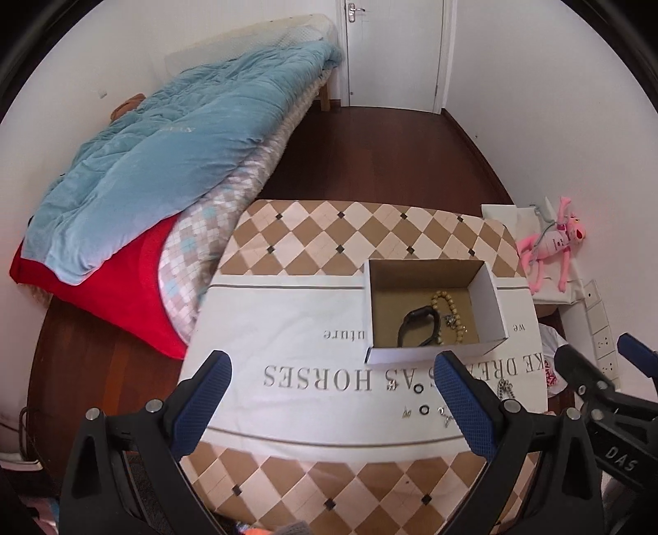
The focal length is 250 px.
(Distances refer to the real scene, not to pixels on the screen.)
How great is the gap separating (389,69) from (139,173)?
221.7cm

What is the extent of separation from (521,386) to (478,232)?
0.31m

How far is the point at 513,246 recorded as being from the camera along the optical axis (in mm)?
421

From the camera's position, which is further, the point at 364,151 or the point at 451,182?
the point at 364,151

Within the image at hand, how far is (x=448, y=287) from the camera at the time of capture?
14.73 inches

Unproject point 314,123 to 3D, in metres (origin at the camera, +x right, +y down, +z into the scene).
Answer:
(-0.135, -1.258, 1.754)

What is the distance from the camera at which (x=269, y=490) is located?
232 mm

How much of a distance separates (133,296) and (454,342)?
60.8 cm

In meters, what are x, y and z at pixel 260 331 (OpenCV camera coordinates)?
(-0.104, 0.077, 0.357)

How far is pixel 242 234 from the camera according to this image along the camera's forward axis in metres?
0.46

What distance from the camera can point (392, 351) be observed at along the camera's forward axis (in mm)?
271

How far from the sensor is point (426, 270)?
34.1cm

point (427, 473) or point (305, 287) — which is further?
point (305, 287)

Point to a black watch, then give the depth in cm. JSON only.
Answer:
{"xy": [418, 327], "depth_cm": 34.6}

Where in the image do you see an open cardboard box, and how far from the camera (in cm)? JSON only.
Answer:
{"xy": [492, 305], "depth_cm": 29.7}

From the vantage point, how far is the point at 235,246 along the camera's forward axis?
44.9cm

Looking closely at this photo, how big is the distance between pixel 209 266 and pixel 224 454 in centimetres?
34.4

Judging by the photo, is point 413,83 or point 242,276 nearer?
point 242,276

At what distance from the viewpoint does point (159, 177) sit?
38.2 cm
